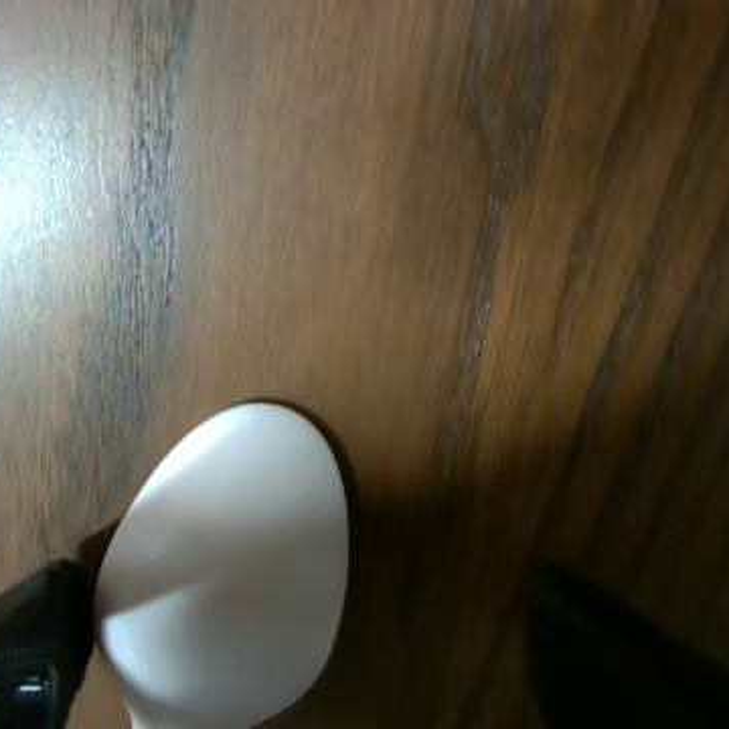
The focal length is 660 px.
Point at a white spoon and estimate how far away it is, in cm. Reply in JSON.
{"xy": [225, 565], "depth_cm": 8.6}
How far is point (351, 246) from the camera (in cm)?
8.2
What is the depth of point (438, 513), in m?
0.09
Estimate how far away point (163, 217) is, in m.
0.08
